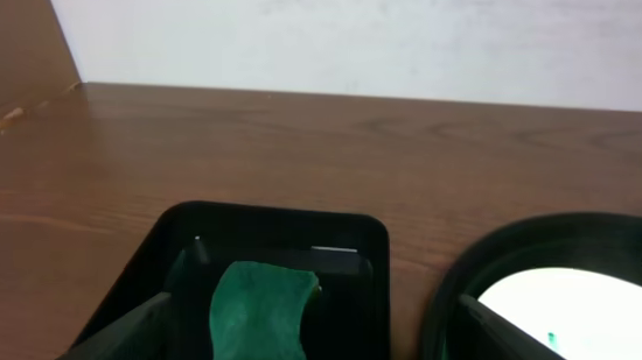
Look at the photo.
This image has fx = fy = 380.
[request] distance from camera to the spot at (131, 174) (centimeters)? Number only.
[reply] 43.3
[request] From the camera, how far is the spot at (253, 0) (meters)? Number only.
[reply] 0.538
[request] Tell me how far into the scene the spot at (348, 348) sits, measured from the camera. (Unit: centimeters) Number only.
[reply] 25.7
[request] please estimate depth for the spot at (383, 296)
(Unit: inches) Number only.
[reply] 11.0
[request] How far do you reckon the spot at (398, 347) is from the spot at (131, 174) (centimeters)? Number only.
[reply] 34.5
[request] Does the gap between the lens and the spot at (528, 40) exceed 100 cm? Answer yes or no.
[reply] No
